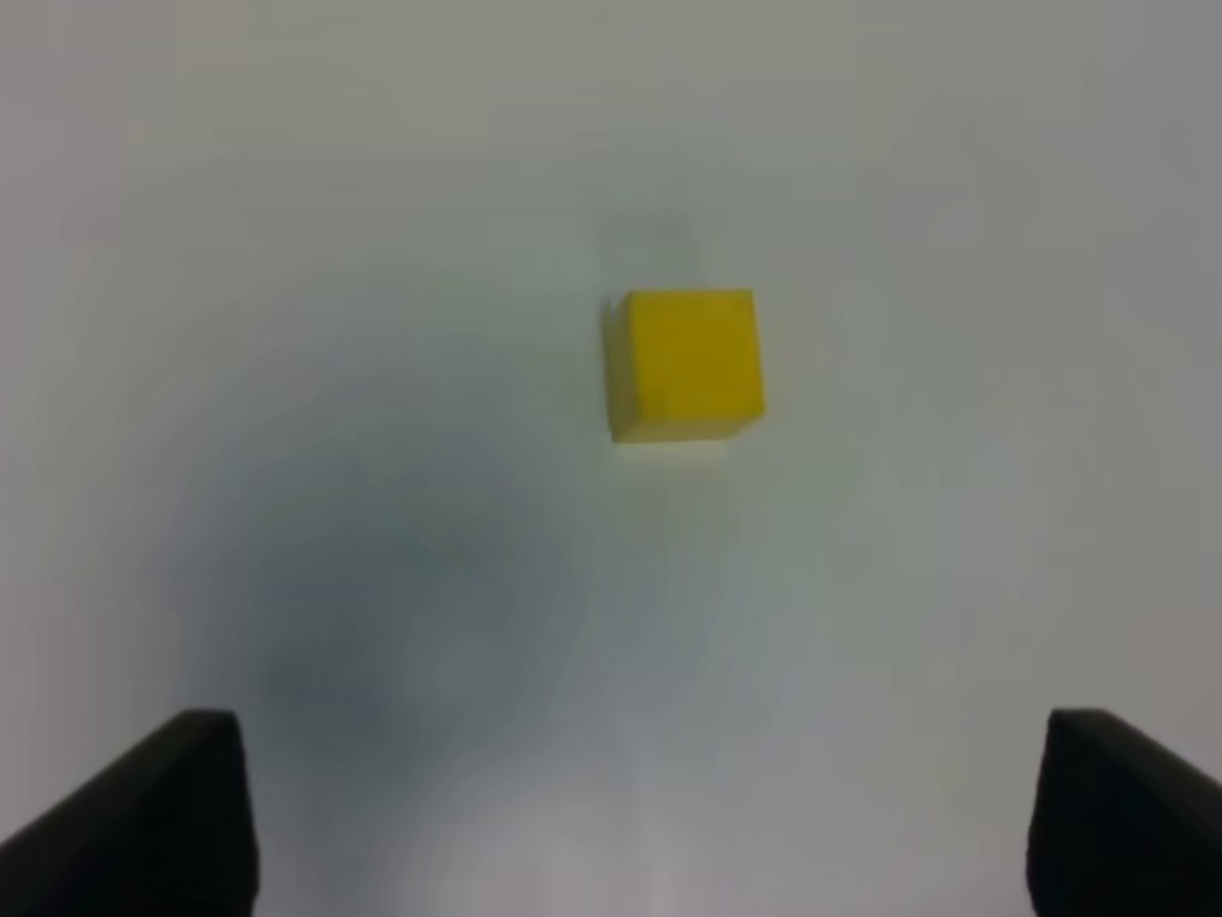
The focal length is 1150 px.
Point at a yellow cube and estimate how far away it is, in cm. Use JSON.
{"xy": [684, 381], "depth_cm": 34.4}
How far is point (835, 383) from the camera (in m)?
0.401
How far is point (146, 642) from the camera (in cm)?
33.2
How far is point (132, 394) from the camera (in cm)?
34.1
